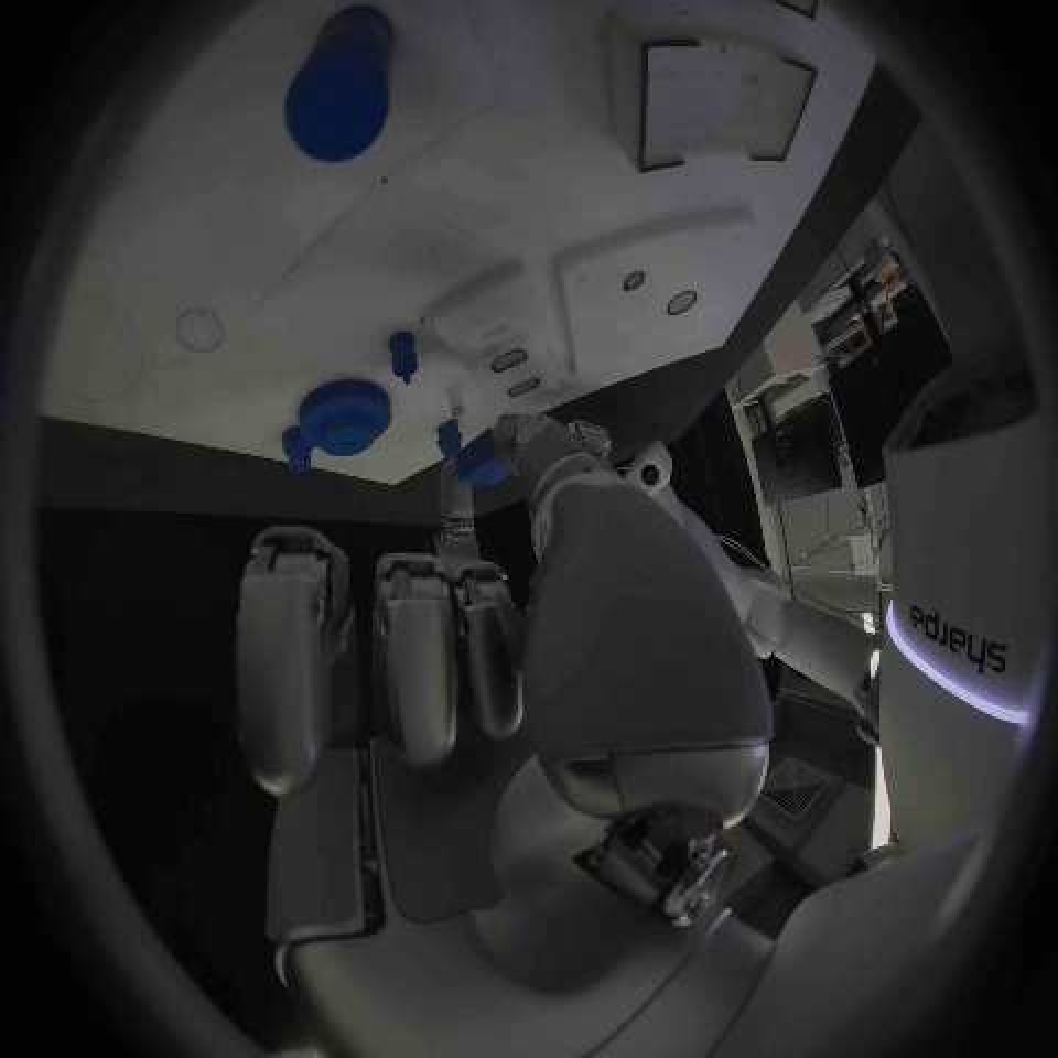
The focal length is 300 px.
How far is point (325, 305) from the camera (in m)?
0.099
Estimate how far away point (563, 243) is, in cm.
11.4
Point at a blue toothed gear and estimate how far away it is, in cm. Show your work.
Position in the image: (347, 417)
Opposite edges: (346, 380), (346, 455)
Size in pixels = 455 - 380 = 75 px
True size: about 4.3 cm
Distance = focal length * true size / size in pixels = 300 * 4.3 / 75 = 17.2 cm
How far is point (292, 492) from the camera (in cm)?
24.7
